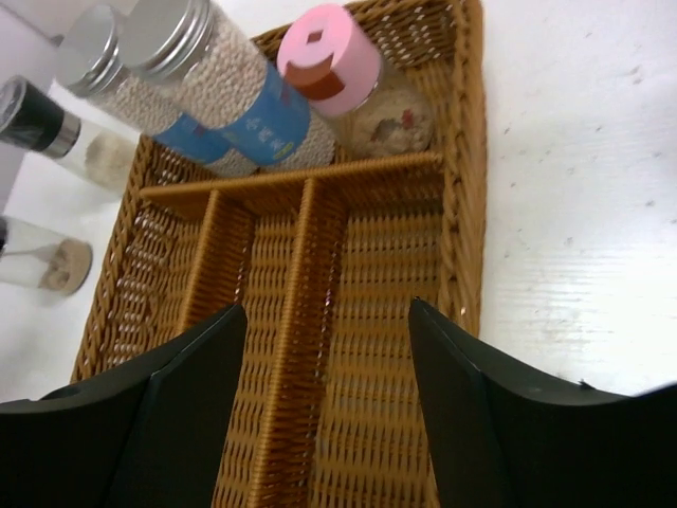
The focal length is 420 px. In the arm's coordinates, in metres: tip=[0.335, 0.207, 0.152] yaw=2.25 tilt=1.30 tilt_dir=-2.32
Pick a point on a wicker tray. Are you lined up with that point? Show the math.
Wicker tray: at (325, 251)
Spot straight below the gripper: (430, 358)
Gap right in the image ≈ -0.055 m
Gap up in the image ≈ 0.070 m
Image right, in the arm's axes = (cos(yaw), sin(yaw)) = (cos(2.25), sin(2.25)) = (-0.628, 0.778)
Image up, in the arm's axes = (-sin(yaw), cos(yaw)) = (-0.778, -0.628)
Move = gap right × image right + gap up × image up = -0.055 × (-0.628, 0.778) + 0.070 × (-0.778, -0.628) = (-0.020, -0.087) m
New position = tip + move = (0.335, 0.207) + (-0.020, -0.087) = (0.315, 0.120) m
Length of the move = √((-0.020)² + (-0.087)²) = 0.089 m
Lined up (within 0.02 m)? 0.089 ≥ 0.02, so no
